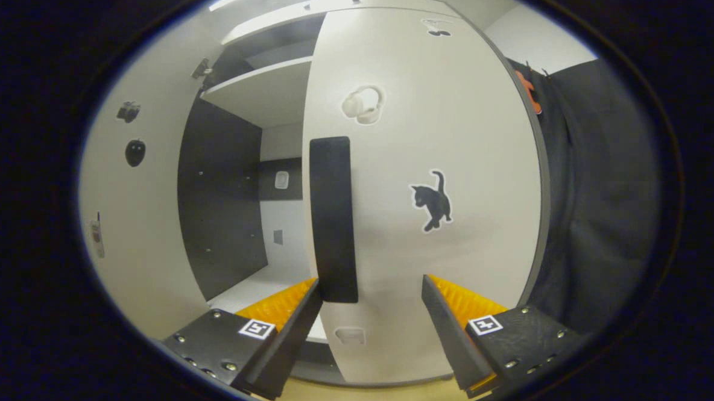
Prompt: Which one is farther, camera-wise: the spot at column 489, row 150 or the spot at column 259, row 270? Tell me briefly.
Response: The spot at column 259, row 270, it's more distant.

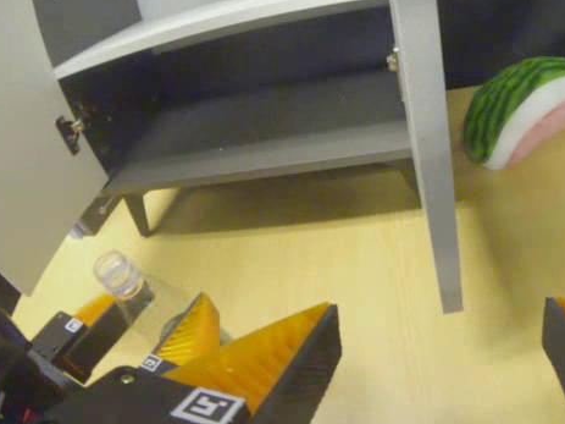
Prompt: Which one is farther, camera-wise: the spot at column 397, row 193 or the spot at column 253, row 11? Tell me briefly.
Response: The spot at column 397, row 193, it's more distant.

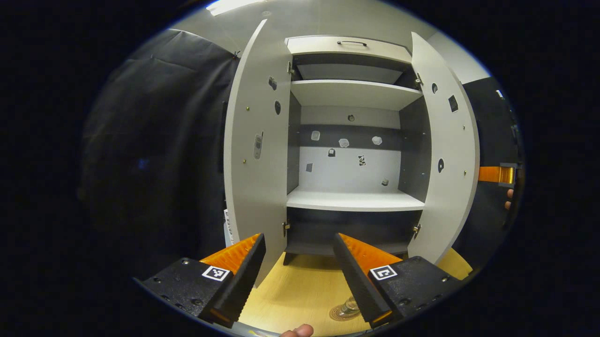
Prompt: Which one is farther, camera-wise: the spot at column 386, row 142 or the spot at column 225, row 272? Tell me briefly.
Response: The spot at column 386, row 142, it's more distant.

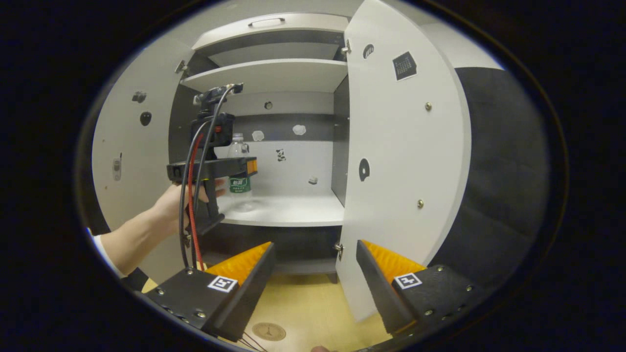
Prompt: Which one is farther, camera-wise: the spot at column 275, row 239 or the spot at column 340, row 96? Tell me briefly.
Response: The spot at column 275, row 239, it's more distant.

